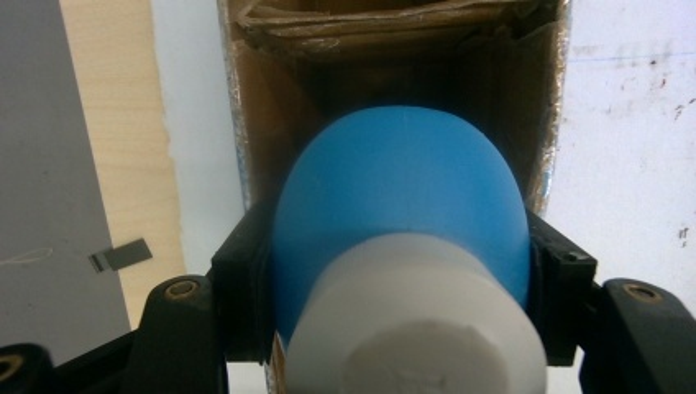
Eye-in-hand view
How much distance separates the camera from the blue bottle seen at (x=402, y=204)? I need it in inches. Somewhere near 2.9 in.
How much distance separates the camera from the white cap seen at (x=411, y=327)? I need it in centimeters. About 5.2 cm from the camera.
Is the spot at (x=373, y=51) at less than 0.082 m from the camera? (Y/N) N
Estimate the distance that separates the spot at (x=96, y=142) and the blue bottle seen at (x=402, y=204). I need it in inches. Looks like 13.4 in.
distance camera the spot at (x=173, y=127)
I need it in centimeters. Close to 29.4 cm.
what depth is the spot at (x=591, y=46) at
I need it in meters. The camera is 0.255 m from the spot at (x=591, y=46).
